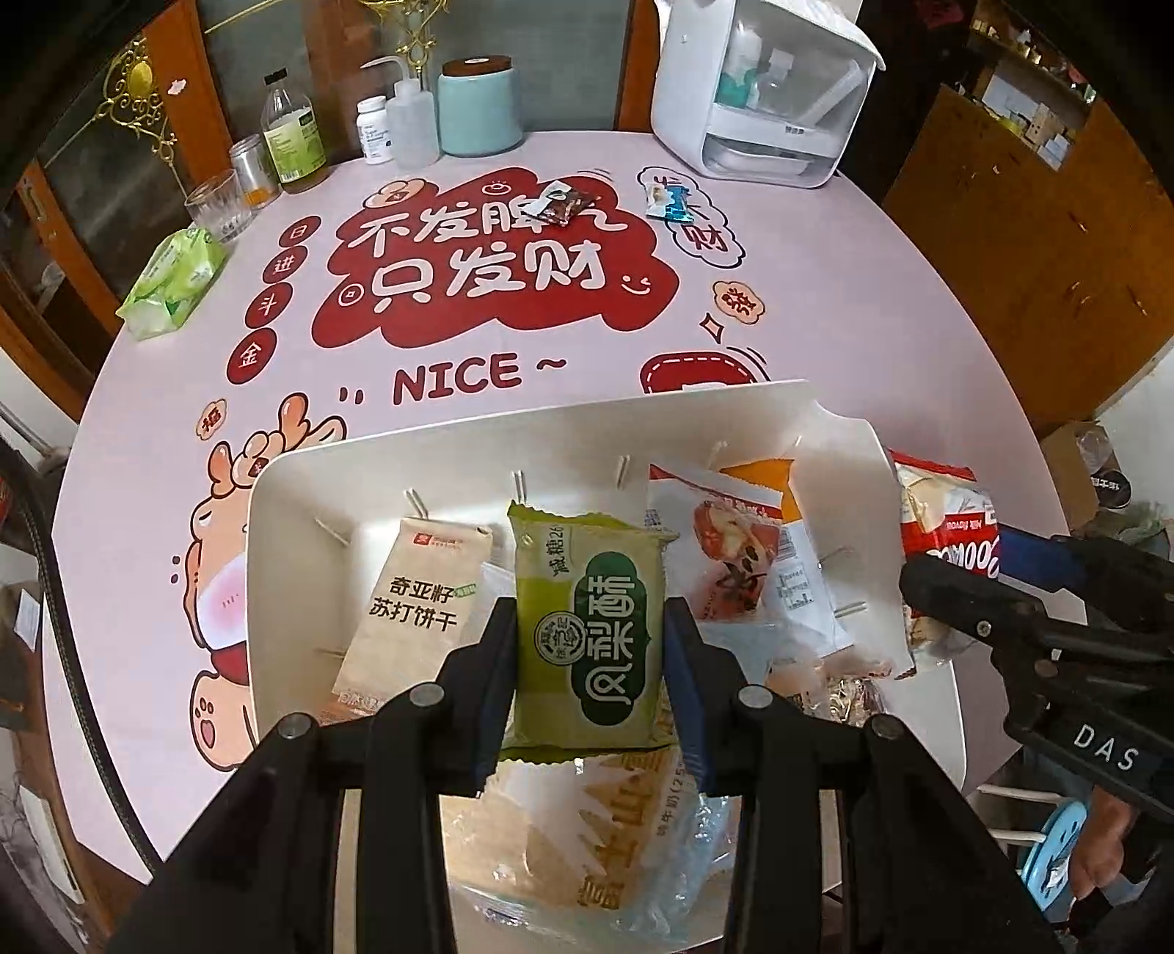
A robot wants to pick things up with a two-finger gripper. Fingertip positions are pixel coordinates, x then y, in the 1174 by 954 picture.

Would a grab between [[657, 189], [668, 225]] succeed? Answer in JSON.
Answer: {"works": true}

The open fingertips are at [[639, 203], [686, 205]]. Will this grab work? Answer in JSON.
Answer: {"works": true}

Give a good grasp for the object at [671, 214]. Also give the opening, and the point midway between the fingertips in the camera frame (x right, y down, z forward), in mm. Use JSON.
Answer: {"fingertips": [[638, 202], [689, 209]], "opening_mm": 56, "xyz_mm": [86, -310, 402]}

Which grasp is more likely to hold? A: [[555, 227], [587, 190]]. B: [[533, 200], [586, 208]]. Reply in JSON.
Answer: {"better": "B", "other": "slips"}

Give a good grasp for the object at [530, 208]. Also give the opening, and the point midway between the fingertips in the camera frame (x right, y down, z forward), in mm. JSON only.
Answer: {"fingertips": [[531, 197], [589, 211]], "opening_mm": 65, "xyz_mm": [-24, -300, 391]}

